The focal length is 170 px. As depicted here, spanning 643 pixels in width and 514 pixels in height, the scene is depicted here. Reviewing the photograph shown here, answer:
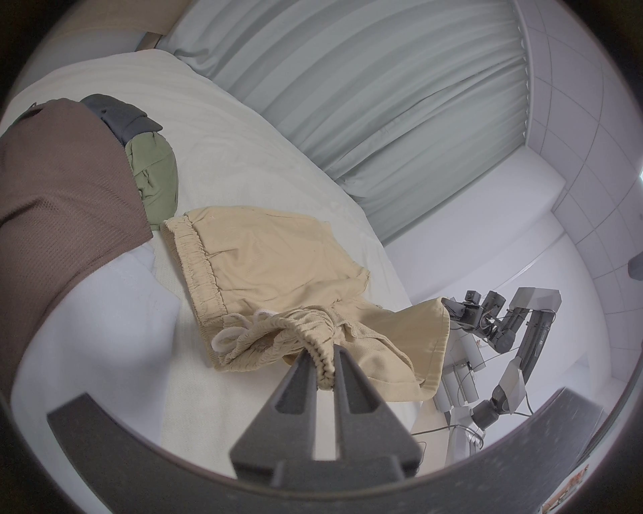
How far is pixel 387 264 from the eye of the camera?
111.2 centimetres

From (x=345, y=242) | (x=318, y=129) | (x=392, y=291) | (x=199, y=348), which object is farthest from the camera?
(x=318, y=129)

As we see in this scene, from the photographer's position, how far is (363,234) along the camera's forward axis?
985 millimetres

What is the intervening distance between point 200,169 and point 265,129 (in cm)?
65.8

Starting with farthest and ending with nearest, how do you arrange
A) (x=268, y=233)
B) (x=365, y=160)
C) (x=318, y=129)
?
(x=365, y=160) → (x=318, y=129) → (x=268, y=233)

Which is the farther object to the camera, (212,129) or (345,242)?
(345,242)

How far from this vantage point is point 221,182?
0.274m

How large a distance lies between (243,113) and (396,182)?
1388 mm

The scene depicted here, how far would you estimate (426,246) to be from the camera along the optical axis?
6.409 feet

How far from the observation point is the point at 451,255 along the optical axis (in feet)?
5.811

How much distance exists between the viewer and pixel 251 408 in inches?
5.14

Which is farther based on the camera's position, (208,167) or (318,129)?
(318,129)

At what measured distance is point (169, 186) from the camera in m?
0.159

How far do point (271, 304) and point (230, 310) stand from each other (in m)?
0.054

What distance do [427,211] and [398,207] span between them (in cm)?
50.0

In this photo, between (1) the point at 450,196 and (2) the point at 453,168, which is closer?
(2) the point at 453,168

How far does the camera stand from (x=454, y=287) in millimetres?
2024

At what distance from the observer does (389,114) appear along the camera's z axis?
97.7cm

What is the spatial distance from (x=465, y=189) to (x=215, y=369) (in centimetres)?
266.4

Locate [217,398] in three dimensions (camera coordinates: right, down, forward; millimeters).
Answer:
(-94, 129, 116)

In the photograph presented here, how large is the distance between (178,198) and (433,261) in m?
2.311

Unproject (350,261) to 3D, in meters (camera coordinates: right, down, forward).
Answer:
(0.086, 0.012, 0.514)

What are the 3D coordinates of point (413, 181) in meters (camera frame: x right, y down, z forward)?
(0.919, -0.752, 1.520)
